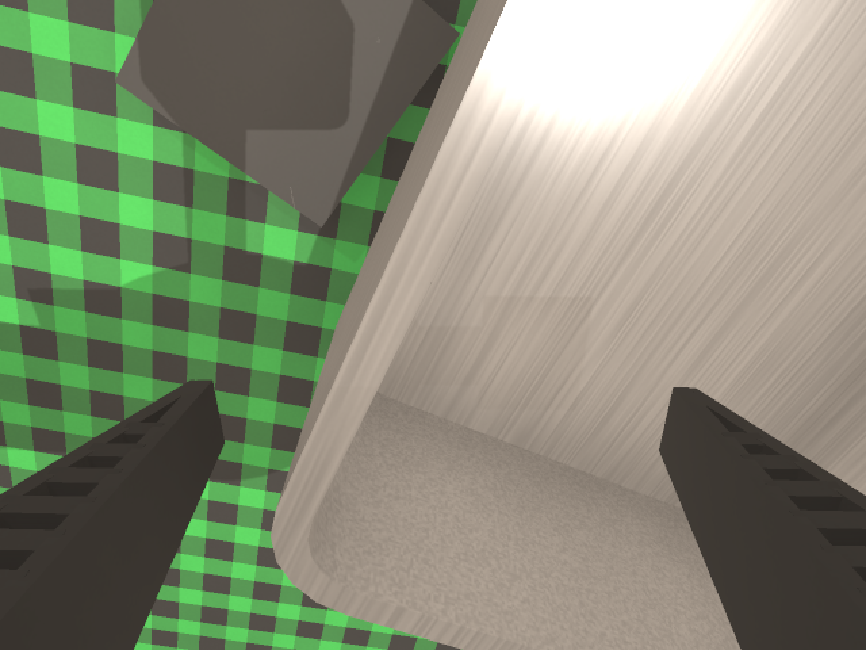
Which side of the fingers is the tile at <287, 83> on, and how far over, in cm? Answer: 3.6 centimeters left
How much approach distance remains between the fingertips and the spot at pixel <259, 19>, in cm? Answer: ~4.5 centimeters
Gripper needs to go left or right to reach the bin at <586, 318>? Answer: right
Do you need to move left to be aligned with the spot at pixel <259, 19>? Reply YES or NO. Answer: YES
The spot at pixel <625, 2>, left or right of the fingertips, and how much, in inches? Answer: 1.6 inches right
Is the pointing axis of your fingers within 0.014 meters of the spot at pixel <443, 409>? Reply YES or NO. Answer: NO
